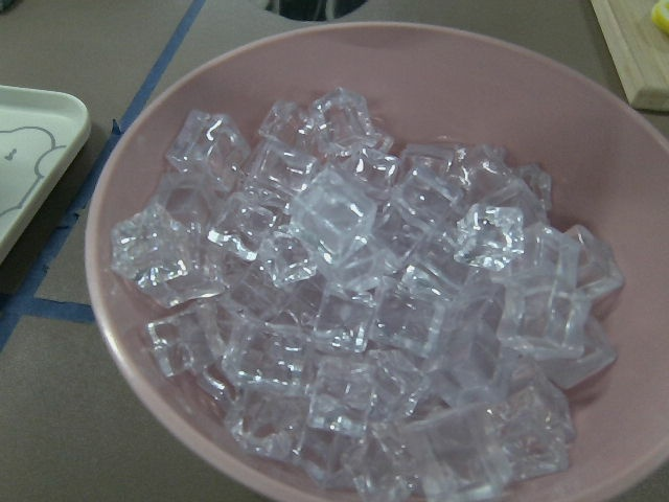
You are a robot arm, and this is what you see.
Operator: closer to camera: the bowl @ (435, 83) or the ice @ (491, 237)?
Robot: ice
